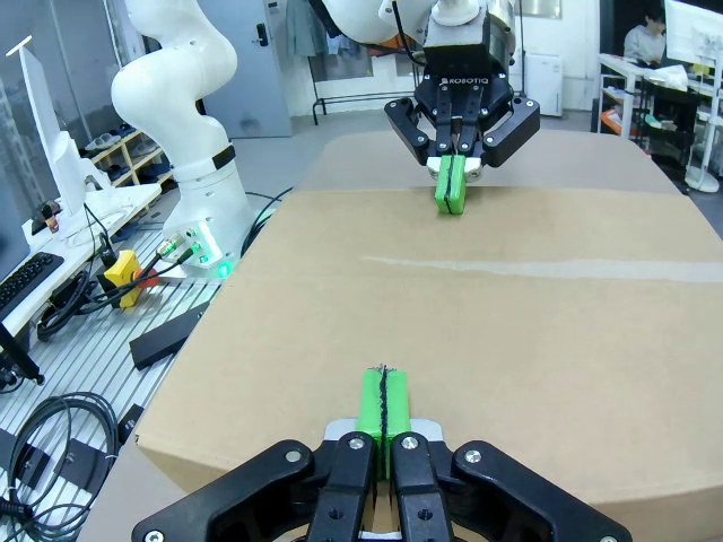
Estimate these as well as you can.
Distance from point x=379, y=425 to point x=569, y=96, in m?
4.361 m.
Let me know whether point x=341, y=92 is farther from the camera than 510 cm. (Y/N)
N.
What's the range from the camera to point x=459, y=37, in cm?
27.0 cm.
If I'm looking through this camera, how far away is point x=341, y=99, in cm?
394.8 cm.
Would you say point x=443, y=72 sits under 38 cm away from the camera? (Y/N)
Y.
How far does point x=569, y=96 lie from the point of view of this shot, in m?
3.454 m.
